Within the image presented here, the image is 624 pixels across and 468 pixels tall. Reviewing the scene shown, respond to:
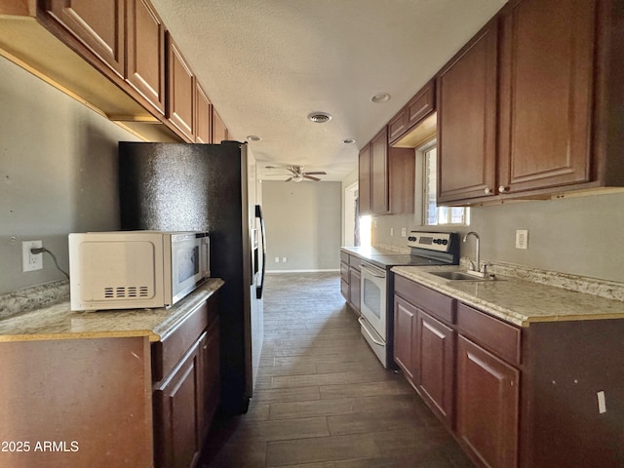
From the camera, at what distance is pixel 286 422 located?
164cm

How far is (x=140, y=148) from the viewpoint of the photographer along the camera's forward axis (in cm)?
166

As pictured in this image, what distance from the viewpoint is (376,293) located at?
2.39m

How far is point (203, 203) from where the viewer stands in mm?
1655

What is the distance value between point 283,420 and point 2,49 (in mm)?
2259

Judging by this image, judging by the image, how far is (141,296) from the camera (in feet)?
3.45

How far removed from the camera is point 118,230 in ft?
5.48

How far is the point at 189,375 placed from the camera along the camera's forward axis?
117cm

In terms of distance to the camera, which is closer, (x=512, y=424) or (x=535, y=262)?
(x=512, y=424)

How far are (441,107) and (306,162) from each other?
116 inches

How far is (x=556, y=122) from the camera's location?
1.15m

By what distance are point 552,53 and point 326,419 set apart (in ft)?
7.51

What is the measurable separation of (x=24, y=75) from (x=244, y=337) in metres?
1.68

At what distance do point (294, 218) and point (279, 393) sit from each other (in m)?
4.91

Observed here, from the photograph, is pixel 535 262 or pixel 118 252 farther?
pixel 535 262

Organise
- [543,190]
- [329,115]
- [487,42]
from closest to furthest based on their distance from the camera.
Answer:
[543,190]
[487,42]
[329,115]

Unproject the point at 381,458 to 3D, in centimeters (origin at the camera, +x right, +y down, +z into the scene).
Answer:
(38, 121, 139)

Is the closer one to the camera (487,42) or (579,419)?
(579,419)

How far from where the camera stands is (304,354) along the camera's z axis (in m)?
2.46

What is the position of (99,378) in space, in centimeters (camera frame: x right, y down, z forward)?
(-72, 49, 88)

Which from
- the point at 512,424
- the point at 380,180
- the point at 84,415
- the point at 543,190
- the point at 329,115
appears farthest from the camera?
the point at 380,180

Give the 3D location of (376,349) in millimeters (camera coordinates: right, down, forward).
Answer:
(593, 1057, 2352)

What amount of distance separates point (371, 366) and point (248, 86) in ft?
8.61
